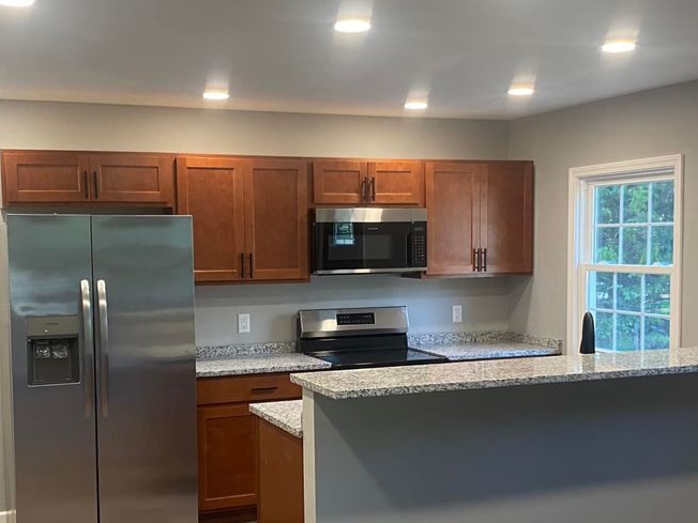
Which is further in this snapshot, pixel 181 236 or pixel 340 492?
pixel 181 236

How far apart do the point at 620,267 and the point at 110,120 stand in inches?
115

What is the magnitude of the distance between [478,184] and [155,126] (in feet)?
6.41

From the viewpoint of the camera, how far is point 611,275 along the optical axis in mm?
5426

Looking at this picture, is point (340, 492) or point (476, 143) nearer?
point (340, 492)

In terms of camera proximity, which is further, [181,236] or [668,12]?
[181,236]

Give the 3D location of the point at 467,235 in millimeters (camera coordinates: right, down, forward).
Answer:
(725, -154, 5845)

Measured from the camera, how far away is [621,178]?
5.25 meters

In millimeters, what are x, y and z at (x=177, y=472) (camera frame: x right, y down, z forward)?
(-870, 1067, 4747)

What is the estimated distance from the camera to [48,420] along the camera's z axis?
450cm

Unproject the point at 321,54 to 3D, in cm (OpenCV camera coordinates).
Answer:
(-11, -84, 392)

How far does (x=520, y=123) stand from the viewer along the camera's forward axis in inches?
240

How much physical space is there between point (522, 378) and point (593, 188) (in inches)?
105

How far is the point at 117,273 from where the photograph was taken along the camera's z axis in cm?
459

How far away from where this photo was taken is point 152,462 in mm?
4692

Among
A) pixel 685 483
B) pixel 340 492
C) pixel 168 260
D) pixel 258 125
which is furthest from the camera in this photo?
pixel 258 125

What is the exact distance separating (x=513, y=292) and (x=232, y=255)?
1.99m

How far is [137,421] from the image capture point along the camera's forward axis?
15.3 feet

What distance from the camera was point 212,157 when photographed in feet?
17.2

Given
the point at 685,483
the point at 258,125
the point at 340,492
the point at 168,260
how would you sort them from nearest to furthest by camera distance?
the point at 340,492, the point at 685,483, the point at 168,260, the point at 258,125

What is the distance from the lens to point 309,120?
5.72m

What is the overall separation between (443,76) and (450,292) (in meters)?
2.00

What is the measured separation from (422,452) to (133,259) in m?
1.97
